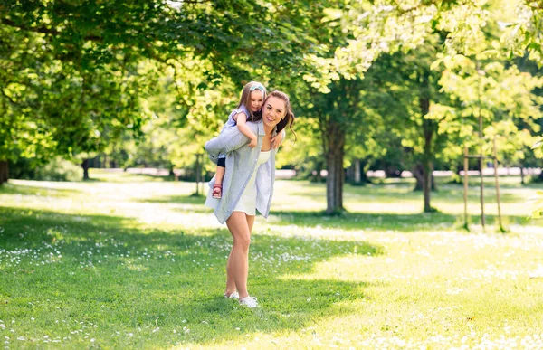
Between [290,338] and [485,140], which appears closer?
[290,338]

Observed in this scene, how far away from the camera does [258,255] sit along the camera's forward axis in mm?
11852

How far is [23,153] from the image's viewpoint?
2114 centimetres

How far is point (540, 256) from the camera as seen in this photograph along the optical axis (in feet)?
39.0

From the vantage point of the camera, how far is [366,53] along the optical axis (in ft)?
31.4

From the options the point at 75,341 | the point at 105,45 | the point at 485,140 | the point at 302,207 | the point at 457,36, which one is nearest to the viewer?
the point at 75,341

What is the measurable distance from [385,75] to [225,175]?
16101 millimetres

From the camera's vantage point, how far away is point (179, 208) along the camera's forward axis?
89.1ft

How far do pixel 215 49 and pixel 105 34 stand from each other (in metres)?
2.11

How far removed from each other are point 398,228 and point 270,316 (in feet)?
43.9

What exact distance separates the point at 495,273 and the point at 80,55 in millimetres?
10765

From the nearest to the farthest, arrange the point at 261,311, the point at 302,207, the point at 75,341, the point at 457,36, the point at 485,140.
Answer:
the point at 75,341 → the point at 261,311 → the point at 457,36 → the point at 485,140 → the point at 302,207

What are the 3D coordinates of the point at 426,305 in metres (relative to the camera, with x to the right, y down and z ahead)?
(1.75, 1.47, 7.25)

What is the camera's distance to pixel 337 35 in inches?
575

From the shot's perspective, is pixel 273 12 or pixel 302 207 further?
pixel 302 207

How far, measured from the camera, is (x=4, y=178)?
33344mm

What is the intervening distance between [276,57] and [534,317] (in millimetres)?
6967

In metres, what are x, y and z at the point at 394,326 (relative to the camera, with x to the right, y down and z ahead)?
(1.19, 1.46, 6.23)

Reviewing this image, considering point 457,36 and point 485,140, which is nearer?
point 457,36

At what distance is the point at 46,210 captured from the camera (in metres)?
21.8

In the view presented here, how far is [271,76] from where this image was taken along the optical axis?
12086mm

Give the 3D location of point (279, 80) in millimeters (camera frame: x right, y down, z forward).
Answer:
(143, -1768, 11961)

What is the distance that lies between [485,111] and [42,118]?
12078mm
